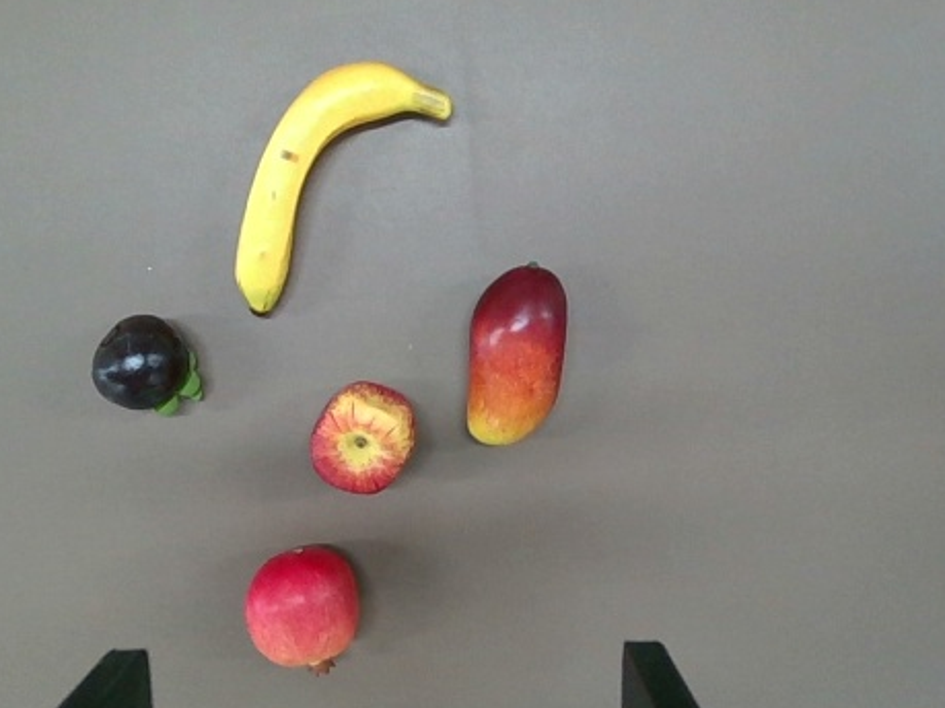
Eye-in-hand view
(1) In the wrist camera image, does the small dark purple fruit located at <143, 363> need to be moved right or left to be at the yellow banana?
Solution: right
(2) Compared to the small dark purple fruit located at <143, 363>, is the apple more to the left or to the right in this photo?
Solution: right
(3) Image-space vertical direction needed to move the apple onto the yellow banana: up or down?
Solution: up
(4) Is it true that advancing the gripper 500mm would make its fingertips overshoot the small dark purple fruit located at <143, 363>? Yes or no?
Solution: yes
(5) Considering only the vertical axis of the image, is the yellow banana down or up from the small dark purple fruit located at <143, 363>?
Solution: up
(6) Would a 300mm forward shift leave the gripper's fingertips short of the yellow banana? Yes or no?
Solution: yes
